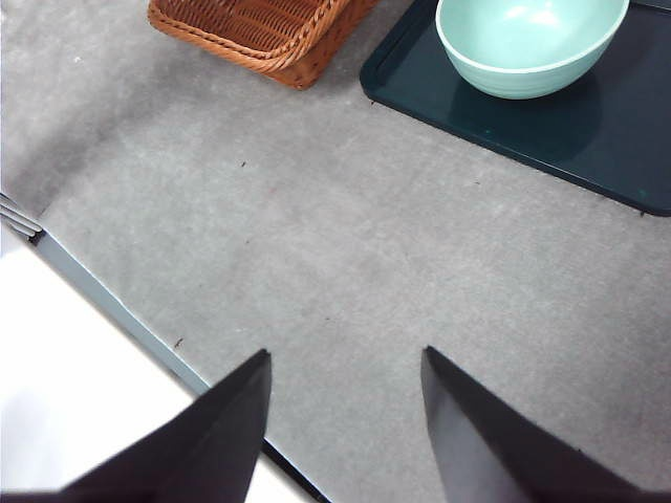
A straight line from the spot at (12,343) to the table @ (315,242) would be twenty-eight centimetres long.
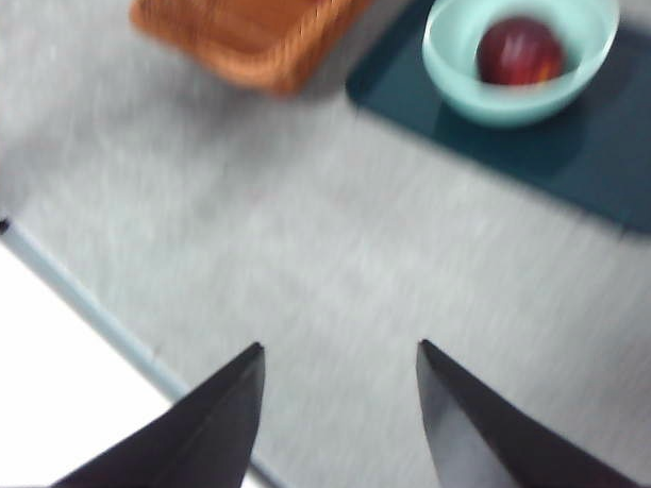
A straight line from the dark maroon plum @ (518,50) to the spot at (476,417) would be thirty-one centimetres long.
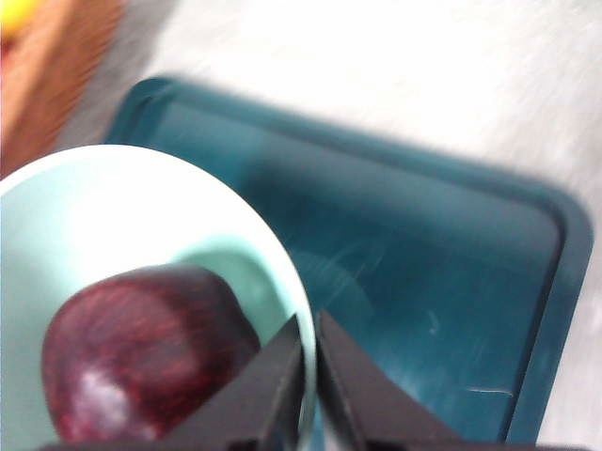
A straight line from the plum @ (141,362) to the bowl @ (85,215) would be six centimetres long.
